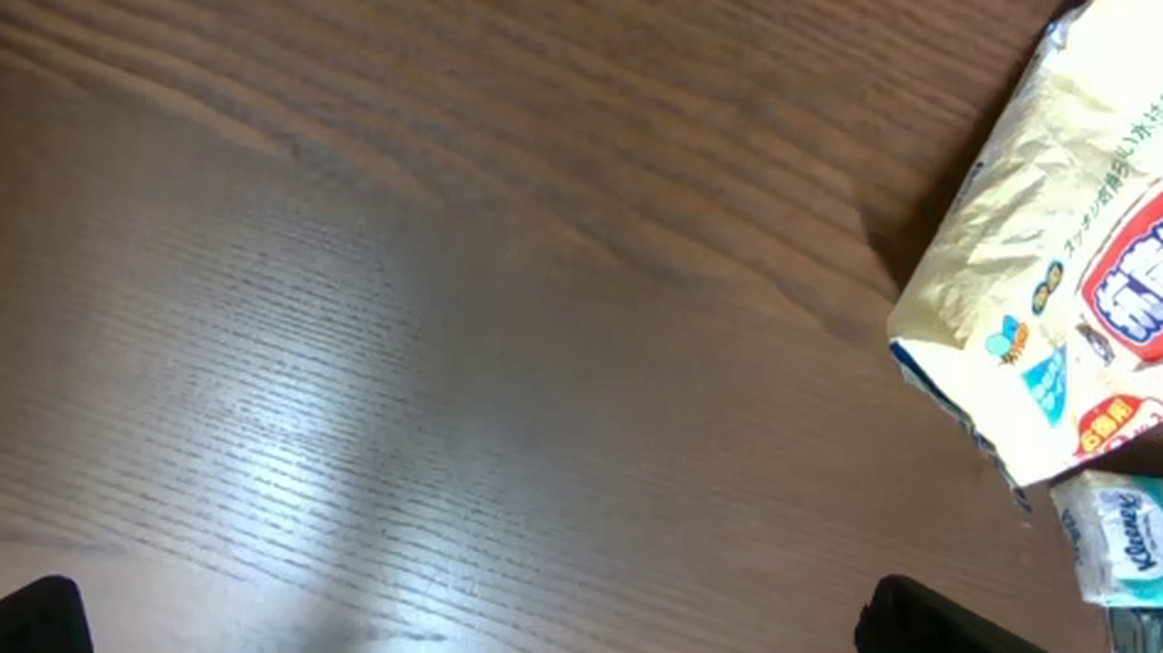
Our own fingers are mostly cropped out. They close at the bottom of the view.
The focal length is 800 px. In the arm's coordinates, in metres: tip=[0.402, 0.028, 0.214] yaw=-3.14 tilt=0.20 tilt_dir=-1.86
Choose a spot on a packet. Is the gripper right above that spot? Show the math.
Packet: pixel (1154, 528)
Spot straight below the gripper: (431, 276)
Offset right in the picture ≈ 0.289 m
Offset up in the picture ≈ -0.095 m
Picture right, in the arm's axes = (cos(yaw), sin(yaw)) = (cos(-3.14), sin(-3.14)) = (-1.000, -0.002)
Picture up, in the arm's axes = (-sin(yaw), cos(yaw)) = (0.002, -1.000)
Move = offset right × picture right + offset up × picture up = 0.289 × (-1.000, -0.002) + (-0.095) × (0.002, -1.000) = (-0.289, 0.094) m
Target = tip + move = (0.402, 0.028) + (-0.289, 0.094) = (0.113, 0.122) m
Distance to move = √((-0.289)² + 0.094²) = 0.304 m
Lined up (within 0.02 m)? 0.304 ≥ 0.02, so no
